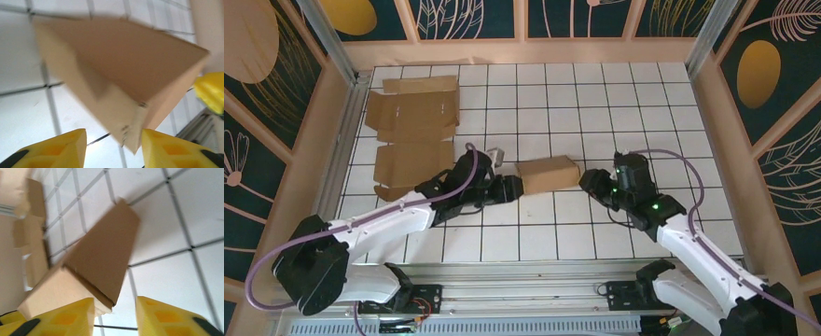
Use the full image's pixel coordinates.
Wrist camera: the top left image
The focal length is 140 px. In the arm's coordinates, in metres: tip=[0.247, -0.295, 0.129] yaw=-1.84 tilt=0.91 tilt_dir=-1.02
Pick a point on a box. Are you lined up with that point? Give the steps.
Box: pixel (133, 63)
Spot straight below the gripper: (53, 121)
Offset right in the image ≈ 0.022 m
Offset up in the image ≈ 0.055 m
Image right, in the arm's axes = (cos(yaw), sin(yaw)) = (cos(-1.84), sin(-1.84)) = (-0.266, -0.964)
Image up, in the arm's axes = (-sin(yaw), cos(yaw)) = (0.964, -0.266)
Move = offset right × image right + offset up × image up = 0.022 × (-0.266, -0.964) + 0.055 × (0.964, -0.266) = (0.047, -0.036) m
New position = tip + move = (0.247, -0.295) + (0.047, -0.036) = (0.294, -0.331) m
Length of the move = √(0.047² + (-0.036)²) = 0.059 m
Lined up (within 0.02 m)? 0.059 ≥ 0.02, so no
